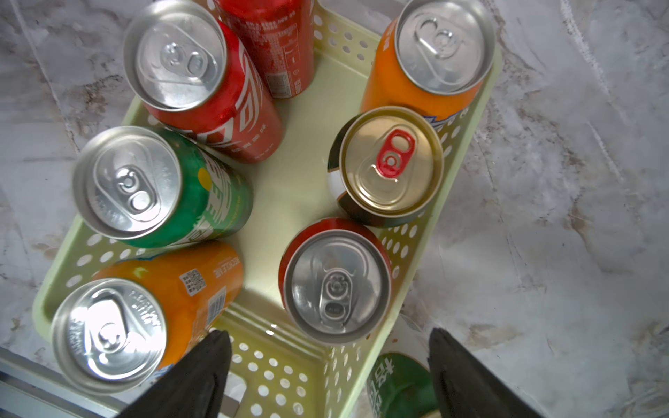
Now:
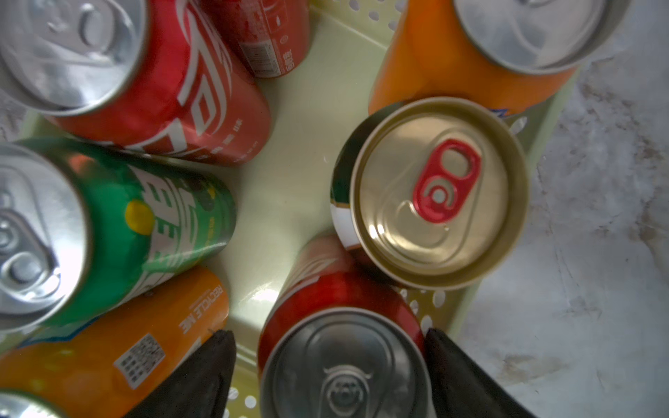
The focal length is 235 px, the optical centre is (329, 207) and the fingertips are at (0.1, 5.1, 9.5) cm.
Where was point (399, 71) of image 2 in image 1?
[373, 93]
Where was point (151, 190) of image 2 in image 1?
[209, 164]
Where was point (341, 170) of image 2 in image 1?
[333, 151]
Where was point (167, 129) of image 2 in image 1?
[224, 125]
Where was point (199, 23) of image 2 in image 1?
[249, 62]
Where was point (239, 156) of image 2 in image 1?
[258, 154]
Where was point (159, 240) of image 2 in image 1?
[212, 197]
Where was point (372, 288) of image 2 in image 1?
[354, 224]
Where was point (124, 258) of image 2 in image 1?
[195, 200]
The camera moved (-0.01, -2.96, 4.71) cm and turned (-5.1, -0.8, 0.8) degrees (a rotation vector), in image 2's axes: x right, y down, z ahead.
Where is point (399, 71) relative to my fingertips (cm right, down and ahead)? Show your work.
In image 1: (373, 93)
Lens distortion: small
Corrected for the turn = (373, 93) rotated by (5.1, 0.8, -0.8) degrees = (377, 65)
Disparity in x = 377 − 399 = -22 px
Pixels from centre = 377 − 329 = 48 px
Depth = (focal length × move right − pixels from centre × move ahead) / disparity = (235 × (-0.01) − 48 × 4.71) / (-22) = (-2.35 − 226.08) / (-22) = -228.43 / (-22) = 10.4 cm
Right of the camera ≈ 3.1 cm
Down from the camera ≈ -5.6 cm
Offset = (right, down, depth) − fingertips = (3.1, -5.6, 10.4) − (0.1, 5.1, 9.5) = (3.0, -10.7, 0.9) cm
Would closing now pinch that exact spot? no
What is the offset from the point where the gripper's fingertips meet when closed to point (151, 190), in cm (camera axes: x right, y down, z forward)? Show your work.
In image 1: (209, 164)
Lens distortion: small
Corrected for the turn = (209, 164) rotated by (5.1, 0.8, -0.8) degrees = (210, 144)
Disparity in x = 210 − 151 = 59 px
Pixels from centre = 210 − 329 = -119 px
Depth = (focal length × move right − pixels from centre × move ahead) / disparity = (235 × (-0.01) − (-119) × 4.71) / 59 = (-2.35 − (-560.49)) / 59 = 558.14 / 59 = 9.5 cm
Right of the camera = (x − centre x) × depth / focal length = (151 − 329) × 9.5 / 235 = -7.2 cm
Down from the camera = (y − centre y) × depth / focal length = (190 − 207) × 9.5 / 235 = -0.7 cm
Offset = (right, down, depth) − fingertips = (-7.2, -0.7, 9.5) − (0.1, 5.1, 9.5) = (-7.3, -5.8, 0.0) cm
Would closing now pinch that exact spot? no
